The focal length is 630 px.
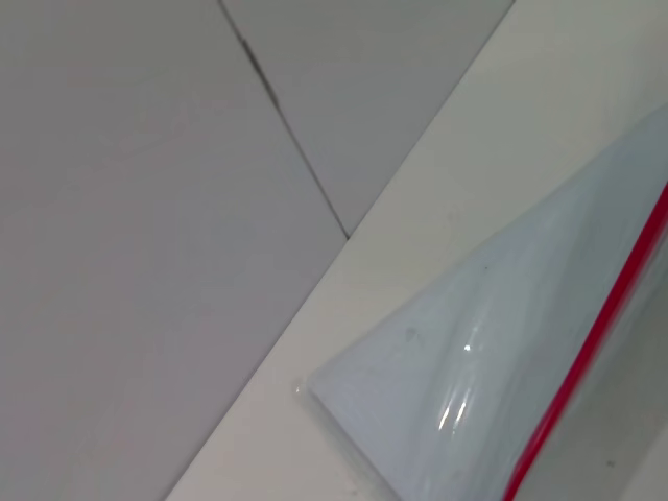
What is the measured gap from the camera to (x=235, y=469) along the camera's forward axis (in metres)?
0.410

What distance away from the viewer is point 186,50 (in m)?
0.297

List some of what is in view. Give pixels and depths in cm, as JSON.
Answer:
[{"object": "bag", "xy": [491, 365], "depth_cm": 39.2}]

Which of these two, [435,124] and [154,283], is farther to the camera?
[435,124]

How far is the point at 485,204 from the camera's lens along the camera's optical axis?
1.473 ft

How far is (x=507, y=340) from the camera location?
0.397 meters

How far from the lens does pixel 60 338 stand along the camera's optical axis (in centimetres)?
30.0

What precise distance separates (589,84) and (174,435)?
0.374 meters

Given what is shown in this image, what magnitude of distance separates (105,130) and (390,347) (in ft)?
0.741

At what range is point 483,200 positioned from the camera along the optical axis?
45.1 cm

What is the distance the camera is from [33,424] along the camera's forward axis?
11.87 inches

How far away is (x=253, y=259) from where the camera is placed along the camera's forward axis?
0.382 meters

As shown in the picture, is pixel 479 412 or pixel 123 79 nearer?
pixel 123 79

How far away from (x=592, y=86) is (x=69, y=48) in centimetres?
36.1

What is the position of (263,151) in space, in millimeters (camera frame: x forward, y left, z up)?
(358, 36, 57)

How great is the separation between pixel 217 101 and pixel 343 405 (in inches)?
8.07

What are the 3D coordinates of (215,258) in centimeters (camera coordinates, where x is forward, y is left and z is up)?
(35.8, 6.3, -0.3)
